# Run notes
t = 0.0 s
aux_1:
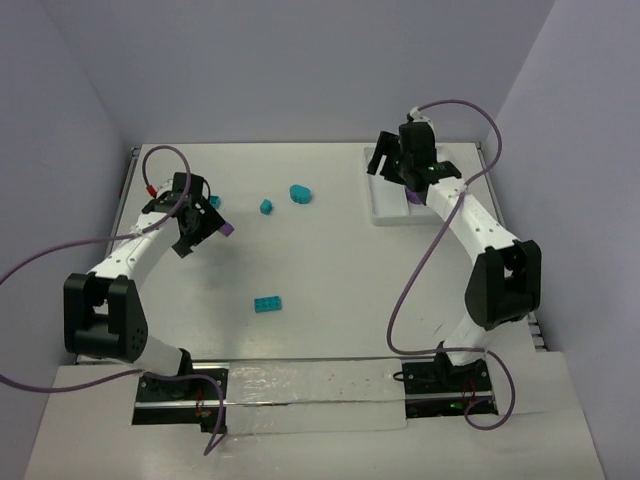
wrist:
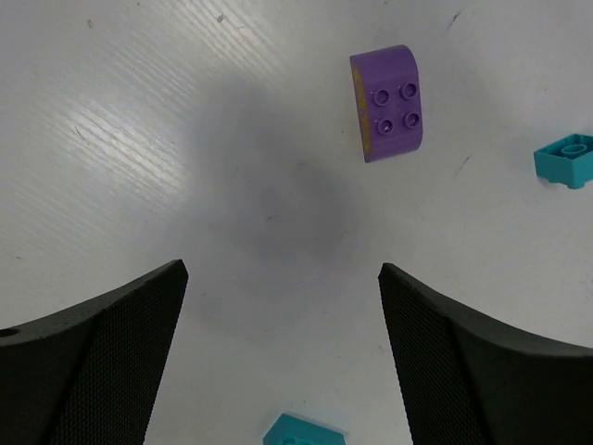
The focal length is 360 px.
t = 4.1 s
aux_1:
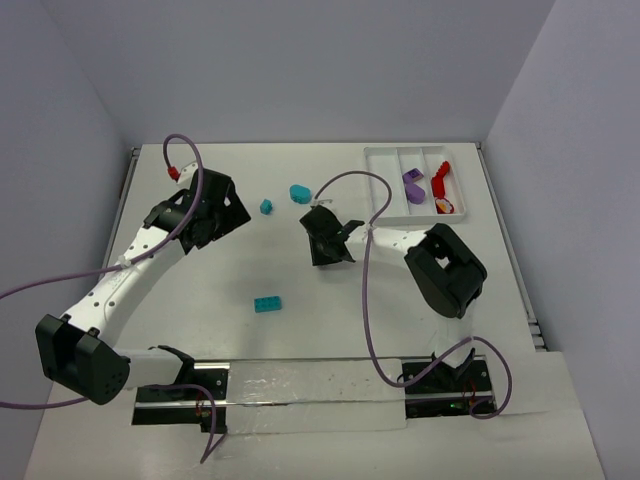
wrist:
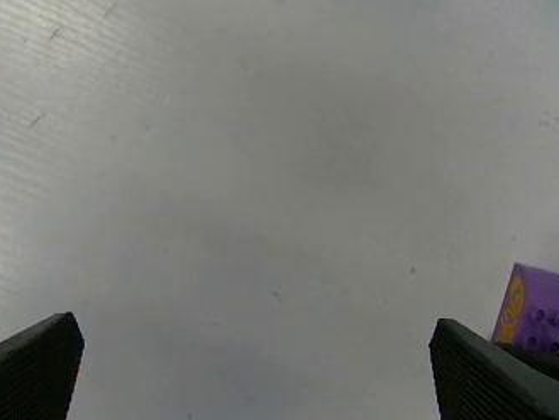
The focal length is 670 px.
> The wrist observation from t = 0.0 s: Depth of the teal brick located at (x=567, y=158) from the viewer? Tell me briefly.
Maybe 0.220 m.
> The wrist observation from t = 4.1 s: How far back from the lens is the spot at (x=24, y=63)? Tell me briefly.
It's roughly 0.294 m from the lens.
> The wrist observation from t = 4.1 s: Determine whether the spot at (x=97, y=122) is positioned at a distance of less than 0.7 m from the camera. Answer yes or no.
Yes.
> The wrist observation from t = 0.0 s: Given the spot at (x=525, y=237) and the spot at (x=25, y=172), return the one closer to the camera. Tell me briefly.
The closer one is the spot at (x=25, y=172).
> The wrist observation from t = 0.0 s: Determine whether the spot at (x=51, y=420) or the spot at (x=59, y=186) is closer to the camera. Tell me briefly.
It looks like the spot at (x=51, y=420) is nearer.
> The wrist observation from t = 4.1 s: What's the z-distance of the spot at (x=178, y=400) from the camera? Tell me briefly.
Depth: 0.331 m.
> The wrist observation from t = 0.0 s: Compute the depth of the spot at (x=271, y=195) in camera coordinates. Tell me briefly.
The depth is 0.224 m.
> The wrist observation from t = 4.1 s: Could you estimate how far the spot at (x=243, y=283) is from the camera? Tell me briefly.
Close to 0.332 m.
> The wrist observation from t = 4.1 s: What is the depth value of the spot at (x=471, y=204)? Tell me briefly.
Roughly 0.361 m.
